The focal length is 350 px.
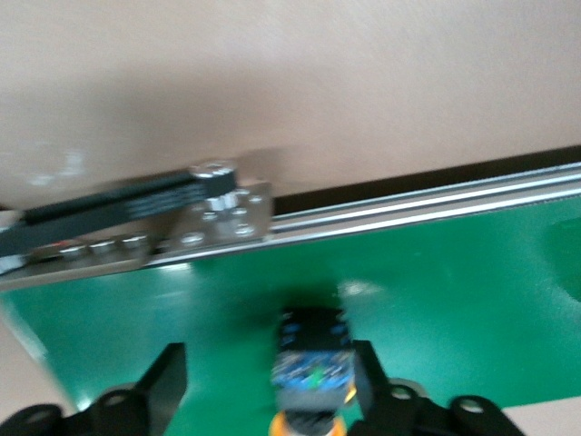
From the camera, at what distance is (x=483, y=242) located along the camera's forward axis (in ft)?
0.533

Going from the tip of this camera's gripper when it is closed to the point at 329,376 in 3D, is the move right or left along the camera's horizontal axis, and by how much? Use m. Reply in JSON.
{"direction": "right", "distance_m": 0.025}

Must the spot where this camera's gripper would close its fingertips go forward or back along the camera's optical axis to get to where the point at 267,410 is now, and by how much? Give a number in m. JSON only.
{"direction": "forward", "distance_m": 0.044}

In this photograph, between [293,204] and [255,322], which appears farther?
[293,204]

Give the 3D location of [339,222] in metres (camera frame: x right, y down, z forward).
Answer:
(0.021, 0.000, 0.161)

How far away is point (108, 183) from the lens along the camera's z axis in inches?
8.17

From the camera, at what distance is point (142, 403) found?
115 mm

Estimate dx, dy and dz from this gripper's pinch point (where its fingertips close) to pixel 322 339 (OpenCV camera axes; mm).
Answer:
(23, -11, -10)

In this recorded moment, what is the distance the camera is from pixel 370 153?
210 millimetres

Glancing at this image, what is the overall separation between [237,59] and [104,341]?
160mm

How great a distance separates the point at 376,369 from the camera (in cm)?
12.7

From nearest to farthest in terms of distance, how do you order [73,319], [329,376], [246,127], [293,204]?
1. [329,376]
2. [73,319]
3. [246,127]
4. [293,204]

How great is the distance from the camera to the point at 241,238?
15.7 centimetres

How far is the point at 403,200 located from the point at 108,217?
139 millimetres

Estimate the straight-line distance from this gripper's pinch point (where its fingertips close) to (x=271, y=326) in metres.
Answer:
0.017

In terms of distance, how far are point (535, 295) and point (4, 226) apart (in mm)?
254

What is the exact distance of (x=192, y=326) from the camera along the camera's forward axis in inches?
6.90

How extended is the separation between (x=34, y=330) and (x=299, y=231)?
139 mm

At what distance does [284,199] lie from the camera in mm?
219

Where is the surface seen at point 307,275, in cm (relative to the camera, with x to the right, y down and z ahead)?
(0.7, 2.5, 16.5)

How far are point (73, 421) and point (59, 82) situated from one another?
16.2 cm

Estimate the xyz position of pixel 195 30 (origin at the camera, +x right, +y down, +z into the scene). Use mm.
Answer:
(-49, -96, 174)

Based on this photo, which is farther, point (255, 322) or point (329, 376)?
point (255, 322)

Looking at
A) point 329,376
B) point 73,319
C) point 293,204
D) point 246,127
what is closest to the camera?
point 329,376

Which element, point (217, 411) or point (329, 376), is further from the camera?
point (217, 411)

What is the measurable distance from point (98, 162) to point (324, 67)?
5.44 inches

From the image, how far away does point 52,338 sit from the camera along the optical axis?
17.4cm
